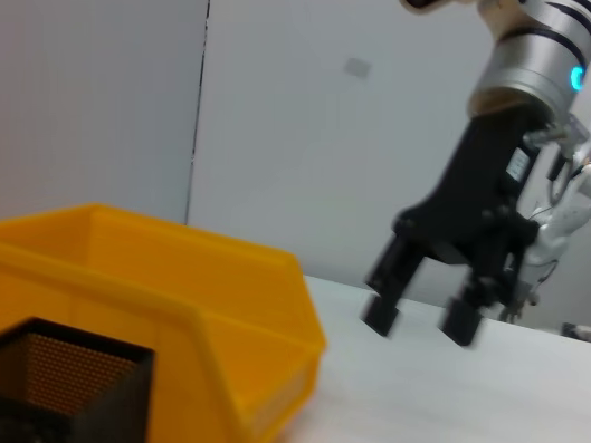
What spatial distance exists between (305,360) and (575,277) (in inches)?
94.46

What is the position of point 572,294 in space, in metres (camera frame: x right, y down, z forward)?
(1.049, 0.276, 2.633)

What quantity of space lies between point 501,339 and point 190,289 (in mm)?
378

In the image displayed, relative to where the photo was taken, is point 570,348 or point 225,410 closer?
point 225,410

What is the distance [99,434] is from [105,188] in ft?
1.479

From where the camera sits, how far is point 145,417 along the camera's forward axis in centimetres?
33.4

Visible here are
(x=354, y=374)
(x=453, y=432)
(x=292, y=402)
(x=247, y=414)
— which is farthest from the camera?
(x=354, y=374)

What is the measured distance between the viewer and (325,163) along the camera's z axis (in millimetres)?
866

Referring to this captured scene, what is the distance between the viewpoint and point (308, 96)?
0.855 m

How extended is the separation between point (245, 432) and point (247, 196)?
1.773 feet

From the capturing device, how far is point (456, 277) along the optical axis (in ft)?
2.807

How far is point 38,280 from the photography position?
0.417 metres

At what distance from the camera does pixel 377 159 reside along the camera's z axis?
0.850 metres

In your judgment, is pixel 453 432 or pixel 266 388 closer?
pixel 266 388

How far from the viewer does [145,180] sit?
79.1 cm

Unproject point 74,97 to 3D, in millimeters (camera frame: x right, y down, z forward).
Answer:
(-205, -115, 630)

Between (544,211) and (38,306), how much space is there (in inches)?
71.18

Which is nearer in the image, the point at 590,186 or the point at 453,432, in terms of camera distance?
the point at 453,432

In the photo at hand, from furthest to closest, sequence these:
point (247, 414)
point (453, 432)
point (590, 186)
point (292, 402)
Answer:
point (590, 186)
point (453, 432)
point (292, 402)
point (247, 414)

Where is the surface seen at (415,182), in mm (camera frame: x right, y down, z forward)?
(147, -48, 845)

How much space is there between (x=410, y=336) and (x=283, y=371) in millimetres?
295

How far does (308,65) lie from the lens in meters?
0.848

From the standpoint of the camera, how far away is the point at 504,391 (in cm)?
61.7
